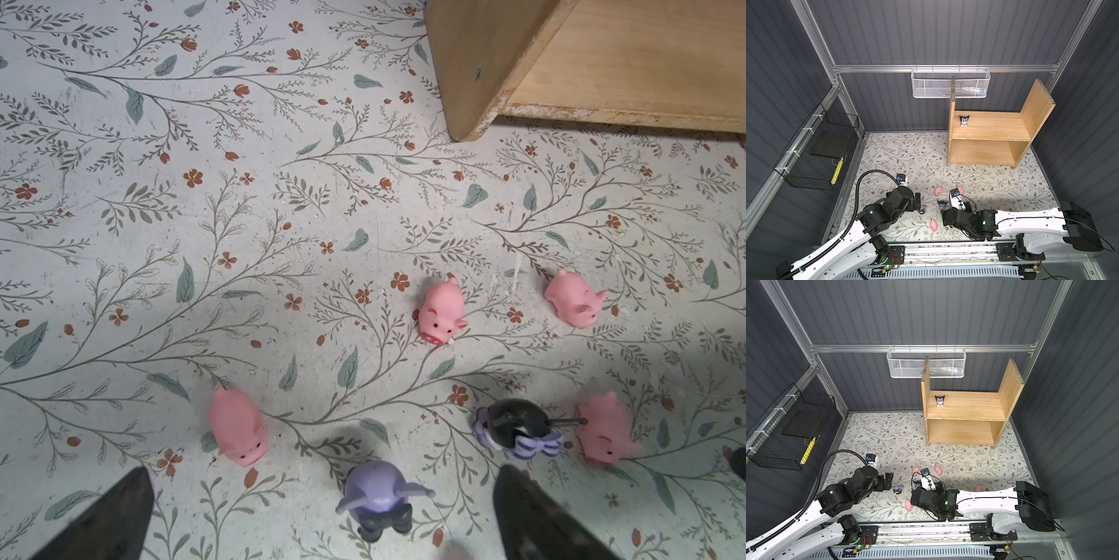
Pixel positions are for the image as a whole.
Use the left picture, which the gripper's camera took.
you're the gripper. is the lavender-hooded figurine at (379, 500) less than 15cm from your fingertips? Yep
